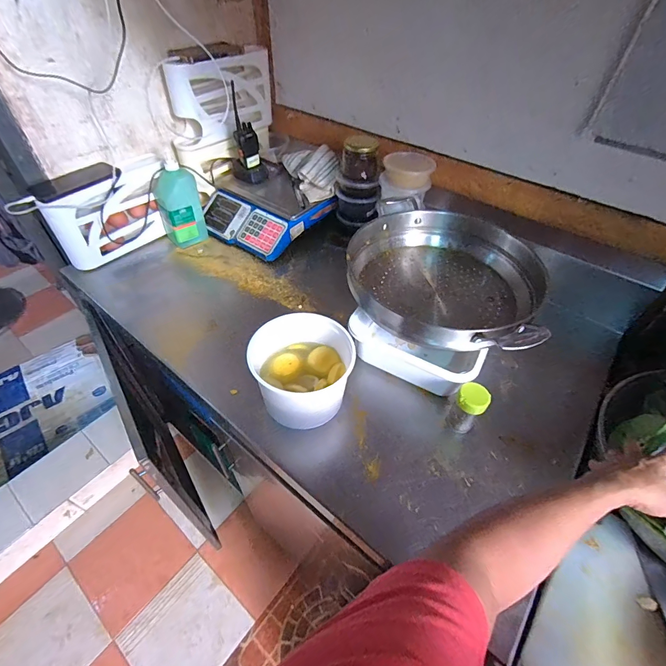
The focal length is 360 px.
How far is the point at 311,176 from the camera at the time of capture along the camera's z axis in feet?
2.971

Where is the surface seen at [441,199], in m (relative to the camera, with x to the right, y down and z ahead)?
(0.272, -0.339, 0.897)

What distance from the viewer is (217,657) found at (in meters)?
1.008

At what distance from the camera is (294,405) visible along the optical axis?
1.825 ft

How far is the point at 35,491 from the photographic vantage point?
1.178 metres

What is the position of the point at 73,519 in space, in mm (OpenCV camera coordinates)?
(-867, 620, 1191)

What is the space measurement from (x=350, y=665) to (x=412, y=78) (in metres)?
0.917

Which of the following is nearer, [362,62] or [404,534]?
[404,534]

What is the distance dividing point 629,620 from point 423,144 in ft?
2.957

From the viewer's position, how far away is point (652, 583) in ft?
1.563

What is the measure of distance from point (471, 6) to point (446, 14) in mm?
43

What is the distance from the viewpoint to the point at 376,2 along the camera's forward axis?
27.26 inches

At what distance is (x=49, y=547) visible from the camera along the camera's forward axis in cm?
114.0

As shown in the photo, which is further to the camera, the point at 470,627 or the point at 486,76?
the point at 486,76

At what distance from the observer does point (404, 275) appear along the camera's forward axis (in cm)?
72.7

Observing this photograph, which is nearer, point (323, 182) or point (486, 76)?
point (486, 76)

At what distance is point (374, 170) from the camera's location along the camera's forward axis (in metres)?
0.842

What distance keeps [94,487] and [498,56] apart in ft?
5.399

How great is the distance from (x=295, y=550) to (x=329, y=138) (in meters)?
1.242

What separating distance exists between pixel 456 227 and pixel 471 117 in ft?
0.732

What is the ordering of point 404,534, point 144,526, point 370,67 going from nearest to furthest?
point 404,534 < point 370,67 < point 144,526

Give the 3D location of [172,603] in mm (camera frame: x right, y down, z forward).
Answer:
(-485, 813, 1079)

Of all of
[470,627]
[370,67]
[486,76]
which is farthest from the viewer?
[370,67]
